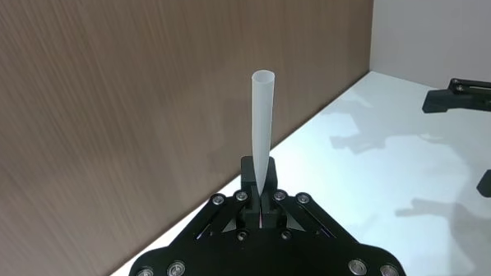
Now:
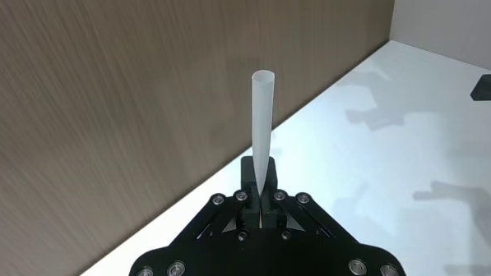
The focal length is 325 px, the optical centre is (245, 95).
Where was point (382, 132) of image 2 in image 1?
[364, 155]
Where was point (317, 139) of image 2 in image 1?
[304, 163]
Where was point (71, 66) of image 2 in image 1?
[75, 95]
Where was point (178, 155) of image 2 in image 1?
[172, 181]
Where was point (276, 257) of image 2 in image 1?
on the gripper
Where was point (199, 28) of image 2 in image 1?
[190, 61]
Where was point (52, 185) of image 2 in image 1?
[53, 208]
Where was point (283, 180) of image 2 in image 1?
hidden
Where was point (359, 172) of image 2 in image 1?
[344, 193]
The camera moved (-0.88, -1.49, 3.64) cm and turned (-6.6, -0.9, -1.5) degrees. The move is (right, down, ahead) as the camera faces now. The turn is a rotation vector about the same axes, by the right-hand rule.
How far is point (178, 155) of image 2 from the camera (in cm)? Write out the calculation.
Match in image 1: (172, 181)
Lens distortion: small
With the camera's turn undone = (172, 181) rotated by (6.6, 0.9, 1.5) degrees = (177, 140)
Parallax in y = 140 - 155 = -15 px
Pixels from centre = 140 - 95 = 45 px
Depth = (focal length * move down - pixels from centre * move ahead) / parallax = (325 * (-1.49) - 45 * 3.64) / (-15) = (-484.25 - 163.8) / (-15) = -648.05 / (-15) = 43.2 cm
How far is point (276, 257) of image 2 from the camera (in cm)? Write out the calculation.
Match in image 1: it moves with the camera, so can't triangulate
Depth by eye ~ 12.5 cm
